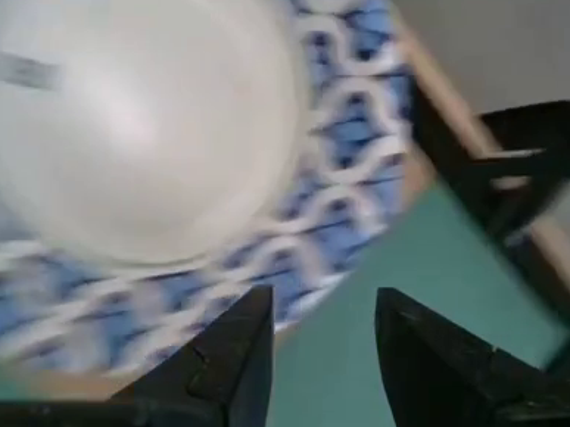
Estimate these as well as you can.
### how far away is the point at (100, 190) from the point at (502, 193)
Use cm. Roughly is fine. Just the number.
23

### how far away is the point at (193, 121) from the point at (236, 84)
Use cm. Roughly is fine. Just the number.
3

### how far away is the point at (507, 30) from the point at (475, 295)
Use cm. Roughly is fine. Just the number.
110

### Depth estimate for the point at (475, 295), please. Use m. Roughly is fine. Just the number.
0.31

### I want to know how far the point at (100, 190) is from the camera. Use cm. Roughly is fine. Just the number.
20

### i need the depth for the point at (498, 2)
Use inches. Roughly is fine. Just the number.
46

